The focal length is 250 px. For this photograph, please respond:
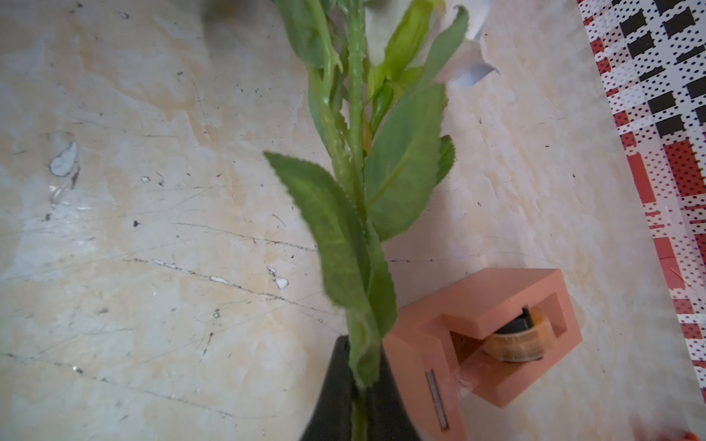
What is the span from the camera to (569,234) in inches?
10.40

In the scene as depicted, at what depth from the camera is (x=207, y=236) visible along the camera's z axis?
0.140 meters

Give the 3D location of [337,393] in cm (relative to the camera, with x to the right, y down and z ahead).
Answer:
(-0.5, 4.7, 7.0)

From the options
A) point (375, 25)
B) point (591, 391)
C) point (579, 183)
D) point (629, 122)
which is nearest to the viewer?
point (375, 25)

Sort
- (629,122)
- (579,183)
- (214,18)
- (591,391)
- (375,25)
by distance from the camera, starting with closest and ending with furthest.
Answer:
1. (375,25)
2. (214,18)
3. (591,391)
4. (579,183)
5. (629,122)

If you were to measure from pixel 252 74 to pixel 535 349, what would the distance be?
230 millimetres

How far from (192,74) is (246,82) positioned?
3.0cm

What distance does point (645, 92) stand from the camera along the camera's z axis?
344mm

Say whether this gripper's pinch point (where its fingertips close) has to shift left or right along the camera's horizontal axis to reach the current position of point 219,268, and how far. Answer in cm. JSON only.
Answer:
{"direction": "left", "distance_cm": 7.8}

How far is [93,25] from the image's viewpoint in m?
0.136

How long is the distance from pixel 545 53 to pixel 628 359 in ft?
1.120

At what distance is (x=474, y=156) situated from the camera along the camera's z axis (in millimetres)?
229

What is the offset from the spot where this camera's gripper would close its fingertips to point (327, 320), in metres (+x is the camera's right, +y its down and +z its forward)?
(-0.018, 0.011, 0.061)

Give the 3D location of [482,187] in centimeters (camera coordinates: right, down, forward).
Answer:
(11.6, -2.5, 22.7)

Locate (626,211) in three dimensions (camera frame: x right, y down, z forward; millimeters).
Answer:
(347, -6, 315)

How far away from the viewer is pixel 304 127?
172mm

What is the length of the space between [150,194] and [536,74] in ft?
1.271

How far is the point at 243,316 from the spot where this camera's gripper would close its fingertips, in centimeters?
7.8

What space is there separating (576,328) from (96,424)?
10.31 inches

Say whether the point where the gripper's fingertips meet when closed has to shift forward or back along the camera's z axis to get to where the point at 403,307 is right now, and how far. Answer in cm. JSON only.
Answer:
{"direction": "forward", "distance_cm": 7.9}

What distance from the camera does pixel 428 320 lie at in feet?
0.467

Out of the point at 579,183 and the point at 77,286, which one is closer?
the point at 77,286

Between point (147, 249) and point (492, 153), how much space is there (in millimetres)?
274

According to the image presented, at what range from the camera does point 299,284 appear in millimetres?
154

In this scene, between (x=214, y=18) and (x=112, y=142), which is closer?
(x=112, y=142)

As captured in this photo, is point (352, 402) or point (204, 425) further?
point (204, 425)

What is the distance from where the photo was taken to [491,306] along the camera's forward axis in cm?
13.6
